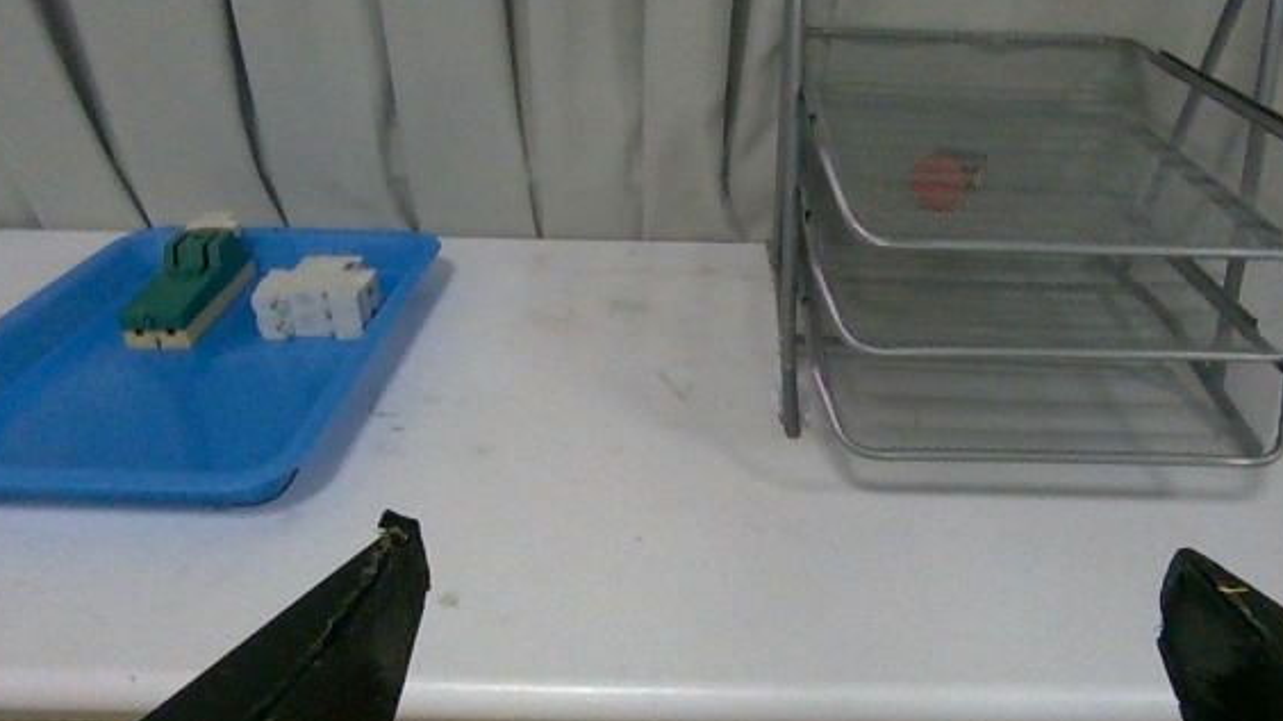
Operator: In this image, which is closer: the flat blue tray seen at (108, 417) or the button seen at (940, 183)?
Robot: the flat blue tray
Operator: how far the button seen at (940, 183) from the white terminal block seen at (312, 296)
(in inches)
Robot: 17.8 inches
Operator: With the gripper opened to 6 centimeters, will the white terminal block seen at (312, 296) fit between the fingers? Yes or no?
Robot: no
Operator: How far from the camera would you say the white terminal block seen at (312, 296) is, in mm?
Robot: 618 millimeters
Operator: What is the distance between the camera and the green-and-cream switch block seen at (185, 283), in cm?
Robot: 64.0 centimeters
